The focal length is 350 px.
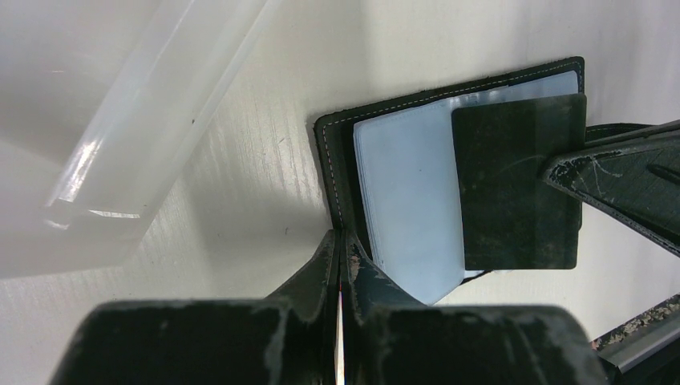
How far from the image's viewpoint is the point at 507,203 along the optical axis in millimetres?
164

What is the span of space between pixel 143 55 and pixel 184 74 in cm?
1.3

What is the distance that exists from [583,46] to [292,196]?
0.179 m

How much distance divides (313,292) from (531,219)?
12.7 centimetres

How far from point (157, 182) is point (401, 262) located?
0.106m

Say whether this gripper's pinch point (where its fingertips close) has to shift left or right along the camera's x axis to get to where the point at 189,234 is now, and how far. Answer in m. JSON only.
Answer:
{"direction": "left", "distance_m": 0.056}

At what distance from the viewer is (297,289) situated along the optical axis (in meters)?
0.084

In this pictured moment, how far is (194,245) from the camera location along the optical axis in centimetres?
12.9

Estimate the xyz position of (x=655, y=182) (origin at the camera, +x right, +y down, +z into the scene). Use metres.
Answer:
(0.120, -0.004, 0.132)

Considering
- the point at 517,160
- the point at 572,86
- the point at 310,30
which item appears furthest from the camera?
the point at 572,86

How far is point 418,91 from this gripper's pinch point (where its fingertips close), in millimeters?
73

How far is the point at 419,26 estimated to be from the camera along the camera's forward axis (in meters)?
0.147

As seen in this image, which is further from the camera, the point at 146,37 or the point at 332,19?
the point at 332,19

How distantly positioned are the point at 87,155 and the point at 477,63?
0.162 metres

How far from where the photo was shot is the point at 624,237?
0.247 meters

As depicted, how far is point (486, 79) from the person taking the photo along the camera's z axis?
165mm

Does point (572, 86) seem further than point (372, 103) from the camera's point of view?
Yes

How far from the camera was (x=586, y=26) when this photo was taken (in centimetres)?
18.6

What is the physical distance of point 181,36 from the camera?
113 mm

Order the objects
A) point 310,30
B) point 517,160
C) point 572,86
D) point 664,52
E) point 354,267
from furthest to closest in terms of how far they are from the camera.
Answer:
point 664,52
point 572,86
point 517,160
point 310,30
point 354,267

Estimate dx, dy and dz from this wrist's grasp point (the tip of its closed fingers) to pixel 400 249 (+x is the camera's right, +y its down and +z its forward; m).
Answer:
(0.027, 0.007, 0.009)

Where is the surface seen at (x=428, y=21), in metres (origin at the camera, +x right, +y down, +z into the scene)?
(0.036, -0.074, 0.148)

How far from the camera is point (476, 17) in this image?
157 mm

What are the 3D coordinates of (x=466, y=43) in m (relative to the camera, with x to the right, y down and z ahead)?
(0.055, -0.069, 0.158)

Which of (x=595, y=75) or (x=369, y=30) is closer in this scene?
(x=369, y=30)

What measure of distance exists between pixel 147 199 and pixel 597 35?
0.238 meters

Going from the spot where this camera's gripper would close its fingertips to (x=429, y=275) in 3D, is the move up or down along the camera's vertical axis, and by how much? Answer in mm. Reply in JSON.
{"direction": "down", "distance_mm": 21}
